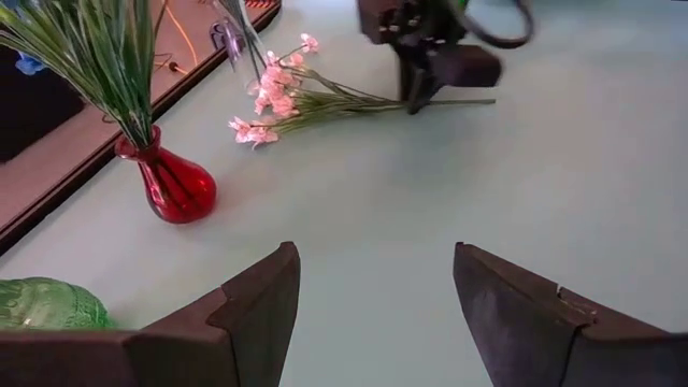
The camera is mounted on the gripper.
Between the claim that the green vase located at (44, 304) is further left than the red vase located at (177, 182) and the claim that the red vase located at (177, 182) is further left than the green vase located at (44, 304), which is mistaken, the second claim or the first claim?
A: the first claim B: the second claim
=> B
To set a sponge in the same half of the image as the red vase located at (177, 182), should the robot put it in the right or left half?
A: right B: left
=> B
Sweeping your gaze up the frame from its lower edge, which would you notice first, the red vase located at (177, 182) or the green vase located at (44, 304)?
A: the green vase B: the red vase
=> A
